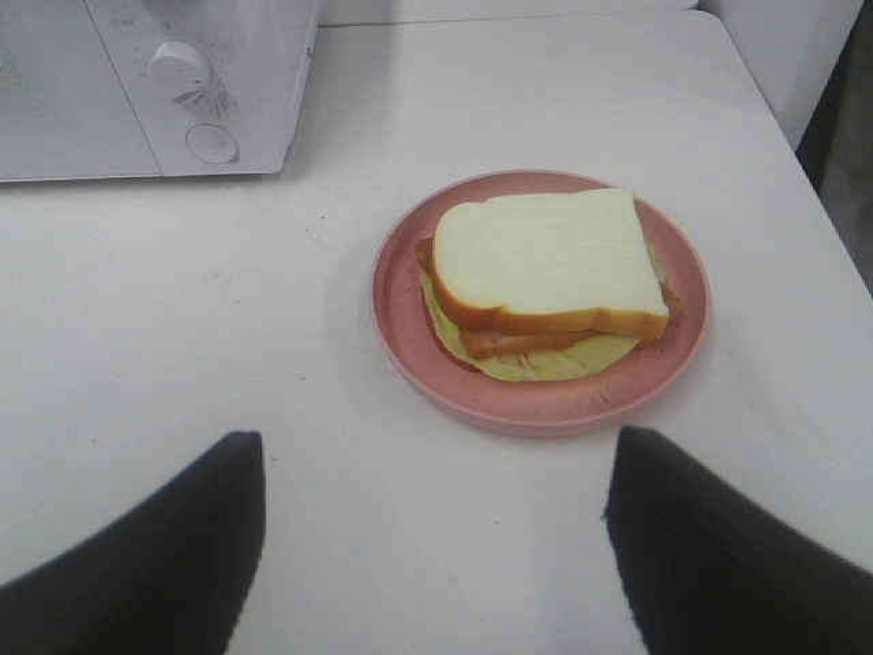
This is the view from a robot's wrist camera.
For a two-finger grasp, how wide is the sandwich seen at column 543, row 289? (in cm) 13.7
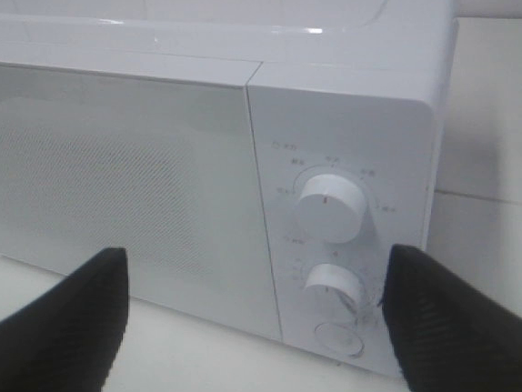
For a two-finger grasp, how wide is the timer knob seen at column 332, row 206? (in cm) 3.5
